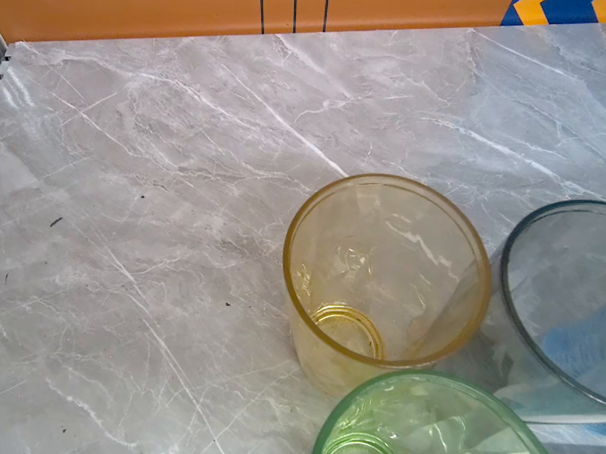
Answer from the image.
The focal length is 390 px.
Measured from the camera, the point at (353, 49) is 17.5 in away.
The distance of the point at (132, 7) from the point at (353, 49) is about 10.0 in.
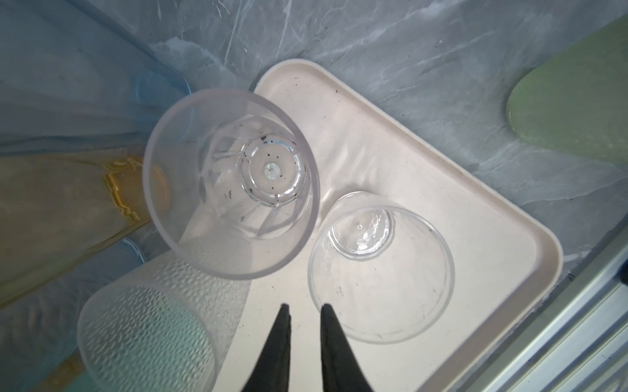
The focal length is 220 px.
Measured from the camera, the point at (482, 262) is 7.2 in away.
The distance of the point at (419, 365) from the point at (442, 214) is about 5.5 in.
